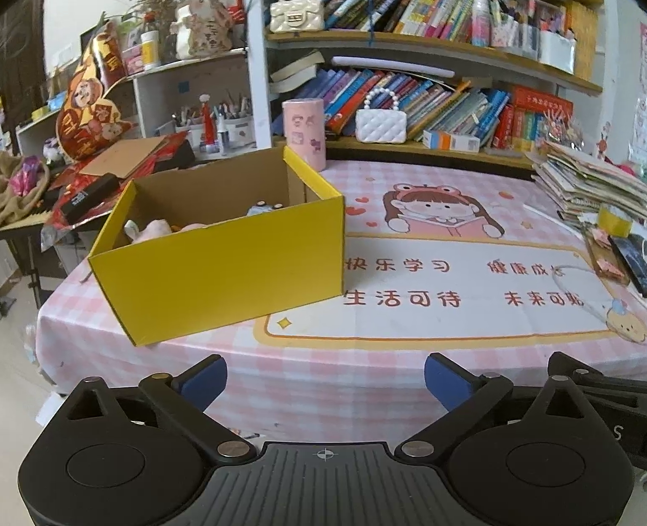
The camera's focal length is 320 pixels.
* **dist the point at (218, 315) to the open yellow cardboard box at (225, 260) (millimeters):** 67
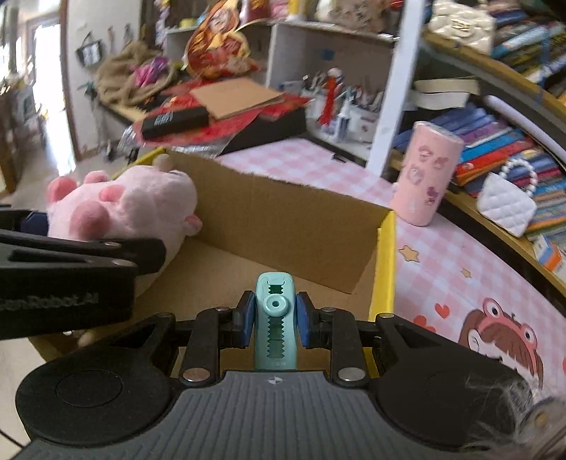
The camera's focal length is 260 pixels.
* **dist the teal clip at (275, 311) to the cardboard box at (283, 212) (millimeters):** 147
